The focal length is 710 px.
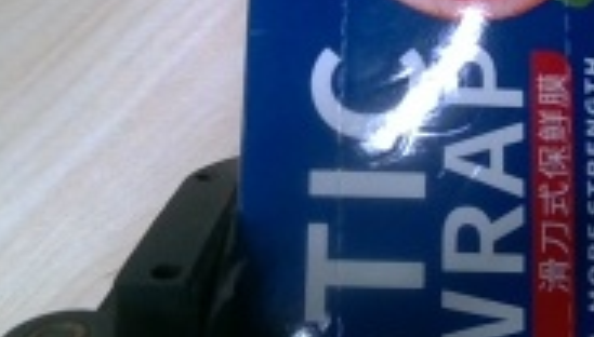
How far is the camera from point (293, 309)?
0.087m

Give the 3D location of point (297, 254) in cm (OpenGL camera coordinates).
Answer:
(0.0, -1.1, -8.8)

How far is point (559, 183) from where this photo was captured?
0.285ft

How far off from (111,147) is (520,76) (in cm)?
14.0

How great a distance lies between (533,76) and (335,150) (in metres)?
0.028

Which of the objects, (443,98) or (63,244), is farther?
(63,244)

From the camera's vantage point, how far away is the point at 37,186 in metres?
0.203

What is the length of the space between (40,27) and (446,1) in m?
0.145

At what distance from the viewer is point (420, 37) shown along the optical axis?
0.091 metres

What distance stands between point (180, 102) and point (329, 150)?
4.80 inches

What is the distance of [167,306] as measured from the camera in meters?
0.073

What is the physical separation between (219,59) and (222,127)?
2.0 cm

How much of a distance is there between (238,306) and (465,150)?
0.034m

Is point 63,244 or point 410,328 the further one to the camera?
point 63,244

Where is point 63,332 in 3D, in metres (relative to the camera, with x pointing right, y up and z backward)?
(-0.023, -0.016, -0.072)

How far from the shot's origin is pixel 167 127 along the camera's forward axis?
20.5 cm

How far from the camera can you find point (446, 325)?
0.085 metres

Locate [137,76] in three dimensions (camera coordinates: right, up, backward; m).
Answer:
(-0.044, 0.026, -0.204)

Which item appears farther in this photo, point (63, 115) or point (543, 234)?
point (63, 115)

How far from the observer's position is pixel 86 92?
204 millimetres

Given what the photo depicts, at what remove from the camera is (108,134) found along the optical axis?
204 millimetres
